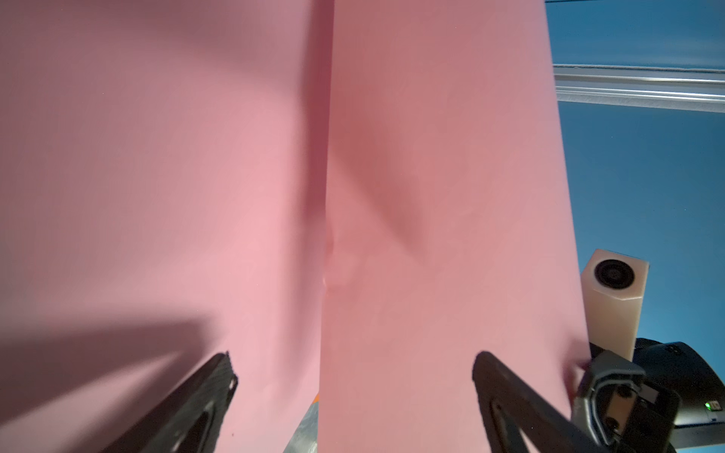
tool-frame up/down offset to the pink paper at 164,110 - 8.3 cm up
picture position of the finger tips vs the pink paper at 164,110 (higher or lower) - lower
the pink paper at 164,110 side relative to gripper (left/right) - left
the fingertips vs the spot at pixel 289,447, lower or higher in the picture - higher
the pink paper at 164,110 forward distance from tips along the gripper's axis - 0.9 cm
